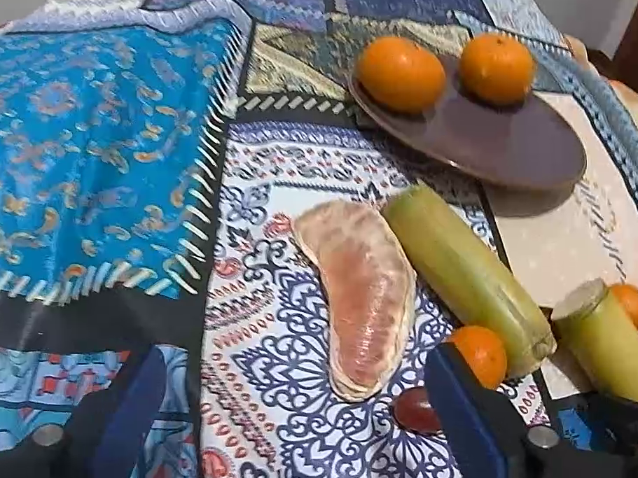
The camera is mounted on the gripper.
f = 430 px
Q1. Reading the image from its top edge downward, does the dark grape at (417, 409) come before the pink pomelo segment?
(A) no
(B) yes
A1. A

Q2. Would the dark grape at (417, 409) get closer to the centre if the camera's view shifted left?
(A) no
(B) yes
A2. A

